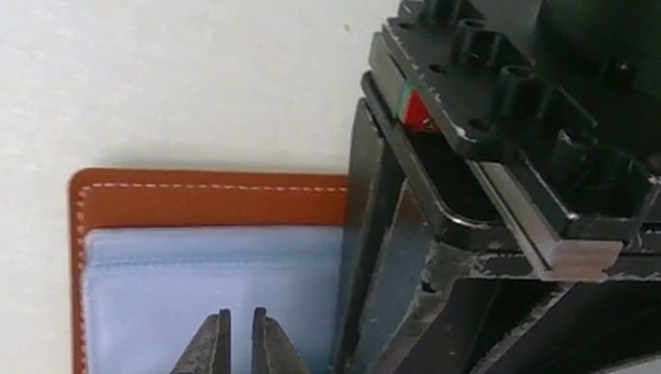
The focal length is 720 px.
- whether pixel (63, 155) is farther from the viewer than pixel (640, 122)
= yes
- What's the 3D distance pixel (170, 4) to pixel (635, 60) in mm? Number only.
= 97
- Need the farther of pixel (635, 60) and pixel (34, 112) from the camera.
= pixel (34, 112)
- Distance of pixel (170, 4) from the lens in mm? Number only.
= 161
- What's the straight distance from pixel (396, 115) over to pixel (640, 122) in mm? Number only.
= 43
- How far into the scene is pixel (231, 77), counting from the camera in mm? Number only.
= 166
